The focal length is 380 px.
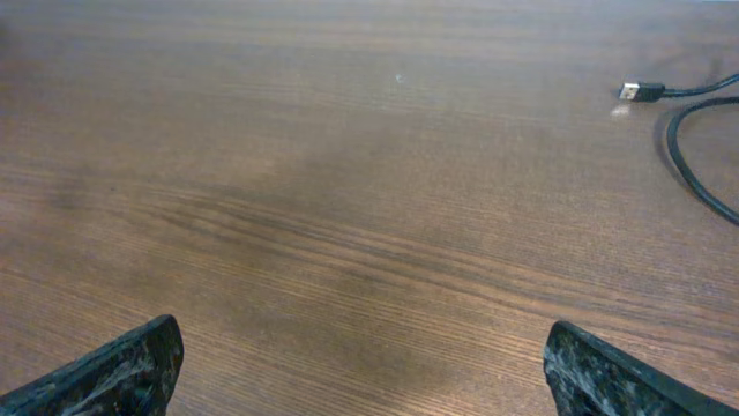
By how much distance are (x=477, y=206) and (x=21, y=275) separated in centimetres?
34.4

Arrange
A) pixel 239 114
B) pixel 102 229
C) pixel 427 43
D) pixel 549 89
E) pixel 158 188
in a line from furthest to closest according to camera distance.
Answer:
pixel 427 43, pixel 239 114, pixel 549 89, pixel 158 188, pixel 102 229

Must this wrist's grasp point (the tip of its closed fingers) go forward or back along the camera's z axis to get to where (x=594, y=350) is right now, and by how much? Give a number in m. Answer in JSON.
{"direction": "back", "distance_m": 0.019}

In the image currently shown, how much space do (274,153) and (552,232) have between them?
233mm

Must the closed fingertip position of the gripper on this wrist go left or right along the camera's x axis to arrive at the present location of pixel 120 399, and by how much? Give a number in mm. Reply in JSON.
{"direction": "left", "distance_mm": 48}

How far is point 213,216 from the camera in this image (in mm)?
295

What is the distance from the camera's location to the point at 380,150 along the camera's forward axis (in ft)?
1.056

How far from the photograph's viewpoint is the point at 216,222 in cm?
29.1

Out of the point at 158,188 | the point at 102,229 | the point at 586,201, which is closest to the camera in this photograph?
the point at 586,201

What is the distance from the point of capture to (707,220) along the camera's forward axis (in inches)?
9.70

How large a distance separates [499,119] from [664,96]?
0.474 feet

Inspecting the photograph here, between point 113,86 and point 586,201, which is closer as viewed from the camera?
point 586,201

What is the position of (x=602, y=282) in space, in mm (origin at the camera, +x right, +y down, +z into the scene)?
(144, 47, 228)

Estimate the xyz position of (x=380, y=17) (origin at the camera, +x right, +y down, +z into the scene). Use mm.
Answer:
(18, -238, 473)

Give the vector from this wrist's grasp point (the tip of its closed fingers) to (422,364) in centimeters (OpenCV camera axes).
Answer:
(3.1, 5.4, 11.5)

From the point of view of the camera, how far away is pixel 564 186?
0.907 ft

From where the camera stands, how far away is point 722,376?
19.0 cm

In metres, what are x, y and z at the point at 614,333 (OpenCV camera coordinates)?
(0.139, 0.071, 0.209)

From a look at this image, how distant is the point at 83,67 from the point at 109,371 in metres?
0.560

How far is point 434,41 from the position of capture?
425 mm

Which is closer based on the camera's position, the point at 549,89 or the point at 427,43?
the point at 549,89

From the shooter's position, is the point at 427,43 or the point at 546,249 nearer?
the point at 546,249

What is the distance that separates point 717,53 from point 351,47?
0.363 meters

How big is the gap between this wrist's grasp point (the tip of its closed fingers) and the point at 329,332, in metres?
0.140

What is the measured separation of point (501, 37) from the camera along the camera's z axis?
0.415 m

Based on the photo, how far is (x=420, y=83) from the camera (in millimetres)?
377

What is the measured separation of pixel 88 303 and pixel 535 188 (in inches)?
12.94
